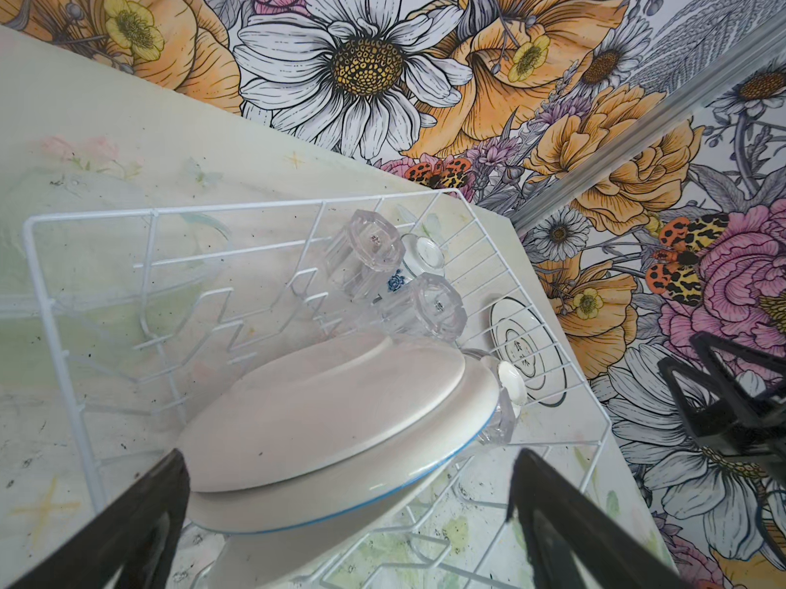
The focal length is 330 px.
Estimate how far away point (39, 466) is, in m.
0.212
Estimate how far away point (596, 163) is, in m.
0.716
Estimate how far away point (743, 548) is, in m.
0.515
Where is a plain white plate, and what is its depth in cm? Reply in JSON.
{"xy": [317, 495], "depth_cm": 13.1}
